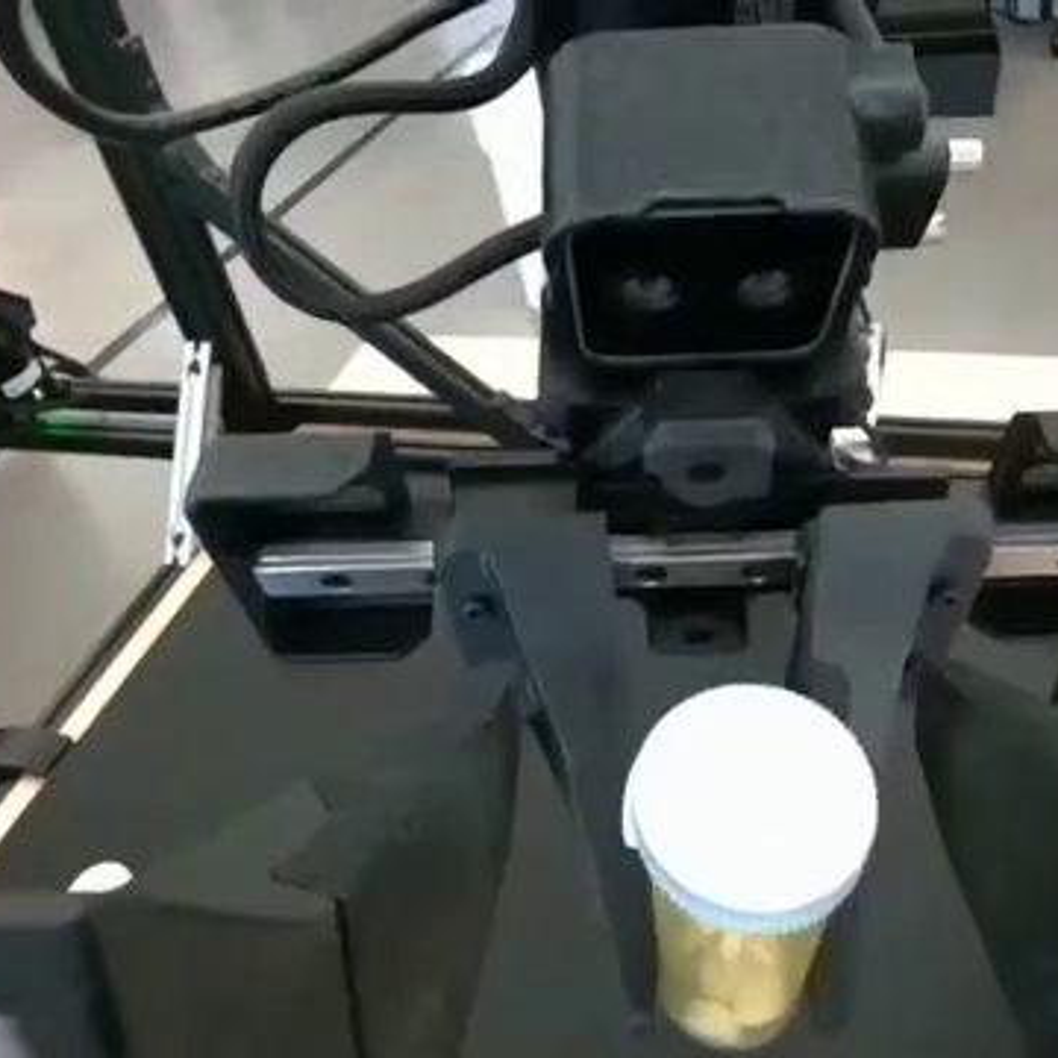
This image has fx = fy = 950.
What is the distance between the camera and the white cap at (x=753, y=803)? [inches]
The camera is 4.1 in from the white cap at (x=753, y=803).
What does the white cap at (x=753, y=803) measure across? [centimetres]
Somewhere near 2.6 cm.
